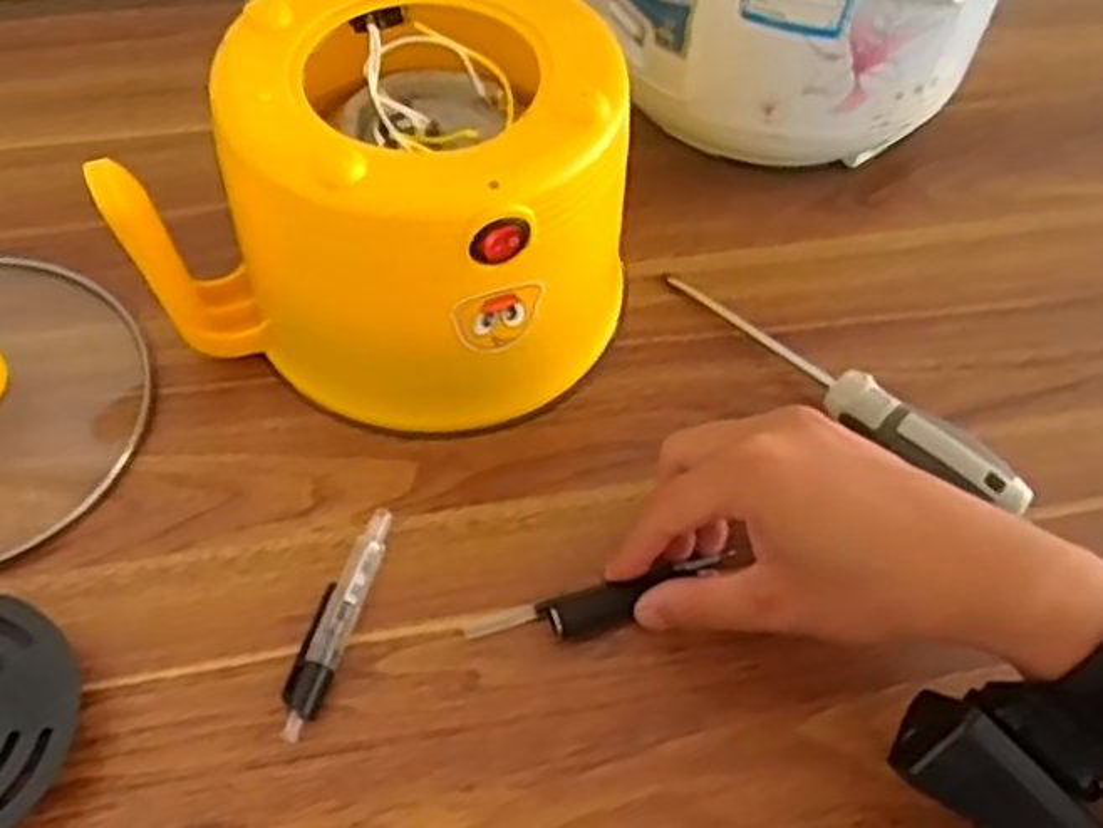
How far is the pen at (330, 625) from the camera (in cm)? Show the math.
Opposite edges: (383, 508), (284, 738)
Physical span parallel to the image plane ≈ 9.1 cm
Span in the image = √((383 - 284)² + (738 - 508)²) = 250 px
Focal length ≈ 1030 px
Distance from the camera = focal length · physical span / span in the image = 1030 · 9.1 / 250 = 37.5 cm
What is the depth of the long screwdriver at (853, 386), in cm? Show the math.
Opposite edges: (665, 281), (1033, 494)
Physical span parallel to the image plane ≈ 18.2 cm
Span in the image = √((1033 - 665)² + (494 - 281)²) = 425 px
Distance from the camera = focal length · physical span / span in the image = 1030 · 18.2 / 425 = 44.1 cm
